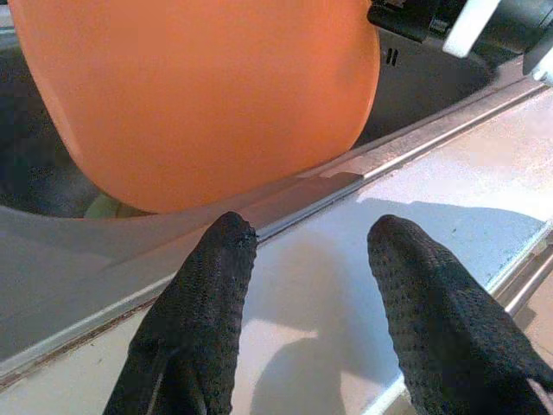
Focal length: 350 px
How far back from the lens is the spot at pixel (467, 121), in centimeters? ~22.4cm
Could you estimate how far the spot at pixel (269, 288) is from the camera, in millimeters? ~127mm
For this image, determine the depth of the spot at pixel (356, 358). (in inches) ~4.4in
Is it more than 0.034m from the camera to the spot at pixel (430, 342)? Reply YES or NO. YES
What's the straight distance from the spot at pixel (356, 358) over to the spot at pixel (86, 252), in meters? ~0.107m
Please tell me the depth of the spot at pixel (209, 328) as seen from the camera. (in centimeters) ~6.2cm
